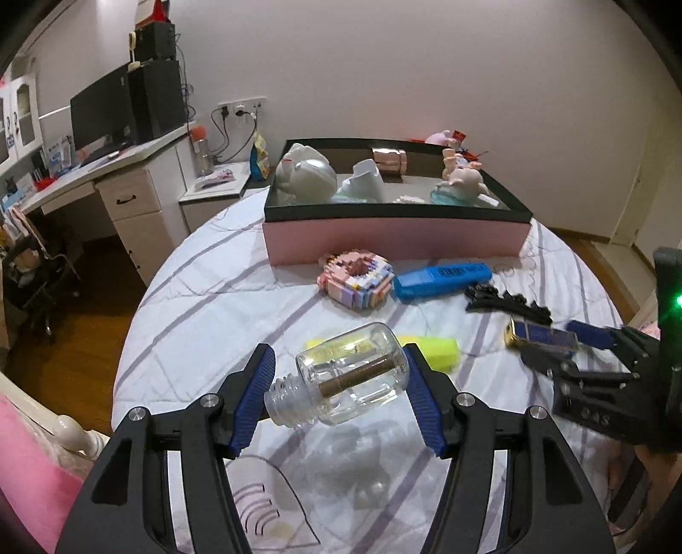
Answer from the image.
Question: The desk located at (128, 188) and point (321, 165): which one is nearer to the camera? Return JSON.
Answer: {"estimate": "point (321, 165)"}

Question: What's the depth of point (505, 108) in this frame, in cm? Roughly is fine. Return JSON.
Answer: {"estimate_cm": 102}

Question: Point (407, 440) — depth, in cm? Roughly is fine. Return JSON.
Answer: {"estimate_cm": 12}

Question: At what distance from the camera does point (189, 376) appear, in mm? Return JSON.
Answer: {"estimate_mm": 149}

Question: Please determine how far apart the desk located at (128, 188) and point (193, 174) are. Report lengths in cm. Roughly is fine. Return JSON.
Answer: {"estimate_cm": 39}

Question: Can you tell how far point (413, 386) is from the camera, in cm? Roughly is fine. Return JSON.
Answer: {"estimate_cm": 10}

